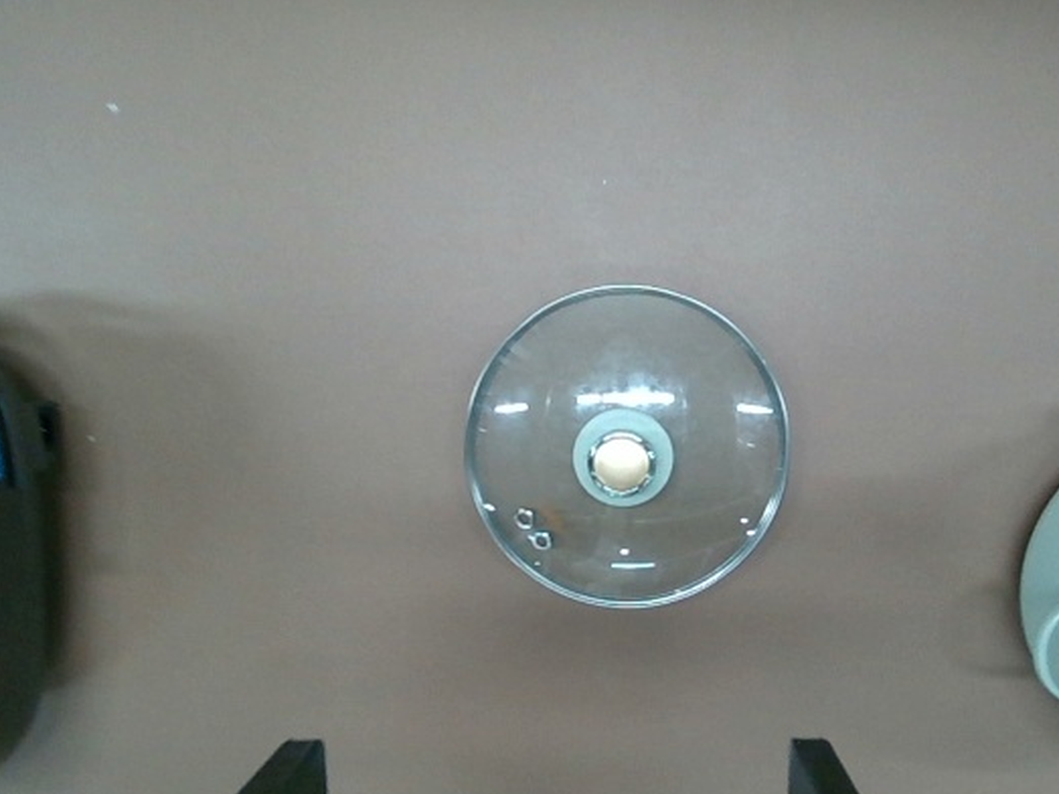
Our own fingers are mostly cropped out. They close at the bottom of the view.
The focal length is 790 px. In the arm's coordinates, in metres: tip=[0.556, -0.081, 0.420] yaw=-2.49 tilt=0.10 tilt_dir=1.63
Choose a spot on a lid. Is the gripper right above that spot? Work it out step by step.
Lid: pixel (628, 446)
Where the gripper would land: (626, 452)
Error right in the picture ≈ 0.001 m
Error up in the picture ≈ 0.004 m
Picture right, in the arm's axes = (cos(yaw), sin(yaw)) = (cos(-2.49), sin(-2.49)) = (-0.795, -0.606)
Picture up, in the arm's axes = (-sin(yaw), cos(yaw)) = (0.606, -0.795)
Move = error right × picture right + error up × picture up = 0.001 × (-0.795, -0.606) + 0.004 × (0.606, -0.795) = (0.002, -0.004) m
Goal = tip + move = (0.556, -0.081) + (0.002, -0.004) = (0.558, -0.085) m
Length of the move = √(0.002² + (-0.004)²) = 0.004 m
Lined up (within 0.02 m)? 0.004 < 0.02, so yes
